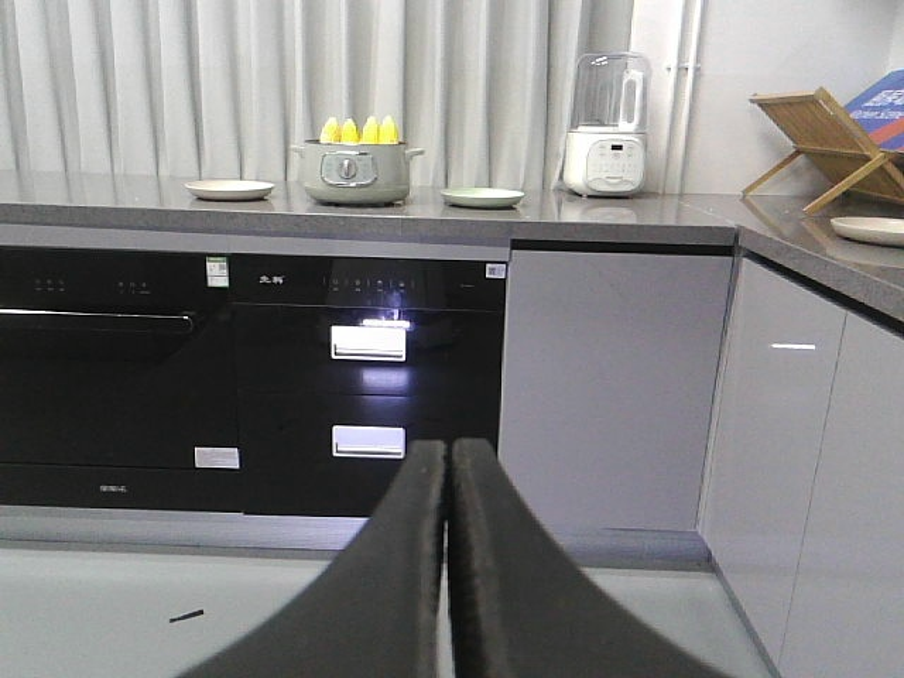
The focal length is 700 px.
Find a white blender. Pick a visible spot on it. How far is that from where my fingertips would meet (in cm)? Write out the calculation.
Where the fingertips would meet: pixel (453, 493), depth ≈ 12.0 cm
White blender: pixel (608, 127), depth ≈ 183.7 cm
Forward = object depth - fingertip depth = 183.7 - 12.0 = 171.7 cm
Right of the fingertips ≈ 40.5 cm
Down from the fingertips ≈ -52.8 cm
Distance = sqrt(forward^2 + right^2 + down^2) = sqrt(171.7^2 + 40.5^2 + (-52.8)^2) = 184.1 cm
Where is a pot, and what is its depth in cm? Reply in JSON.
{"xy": [349, 173], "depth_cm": 149.3}
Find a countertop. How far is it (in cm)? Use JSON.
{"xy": [424, 212], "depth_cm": 149.9}
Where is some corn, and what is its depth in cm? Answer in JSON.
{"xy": [351, 133], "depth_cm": 165.8}
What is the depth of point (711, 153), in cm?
200.0
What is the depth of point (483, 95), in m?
1.929
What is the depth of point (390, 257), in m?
1.465
